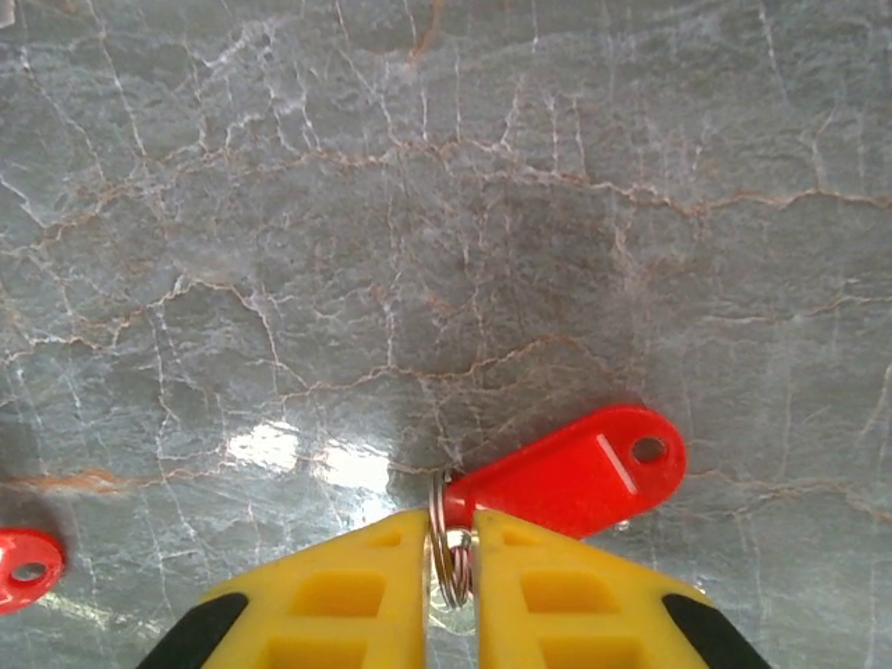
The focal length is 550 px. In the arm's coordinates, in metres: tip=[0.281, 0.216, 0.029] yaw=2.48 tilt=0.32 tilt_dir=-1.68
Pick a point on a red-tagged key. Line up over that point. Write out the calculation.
Red-tagged key: pixel (602, 470)
Spot straight below the gripper: (463, 502)
Error right in the image: about 0.025 m
Error up in the image: about 0.008 m
Image right, in the arm's axes = (cos(yaw), sin(yaw)) = (cos(2.48), sin(2.48)) = (-0.789, 0.614)
Image up, in the arm's axes = (-sin(yaw), cos(yaw)) = (-0.614, -0.789)
Move = error right * image right + error up * image up = 0.025 * (-0.789, 0.614) + 0.008 * (-0.614, -0.789) = (-0.025, 0.009) m
Goal = tip + move = (0.281, 0.216) + (-0.025, 0.009) = (0.256, 0.225) m
Distance to move = sqrt((-0.025)^2 + 0.009^2) = 0.027 m
Already lined up (within 0.02 m)? 0.027 >= 0.02, so no
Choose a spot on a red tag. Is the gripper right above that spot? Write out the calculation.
Red tag: pixel (25, 549)
Spot straight below the gripper: (463, 502)
Error right in the image: about -0.097 m
Error up in the image: about -0.019 m
Image right, in the arm's axes = (cos(yaw), sin(yaw)) = (cos(2.48), sin(2.48)) = (-0.789, 0.614)
Image up, in the arm's axes = (-sin(yaw), cos(yaw)) = (-0.614, -0.789)
Move = error right * image right + error up * image up = -0.097 * (-0.789, 0.614) + (-0.019) * (-0.614, -0.789) = (0.088, -0.045) m
Goal = tip + move = (0.281, 0.216) + (0.088, -0.045) = (0.369, 0.171) m
Distance to move = sqrt(0.088^2 + (-0.045)^2) = 0.099 m
Lined up (within 0.02 m)? 0.099 >= 0.02, so no
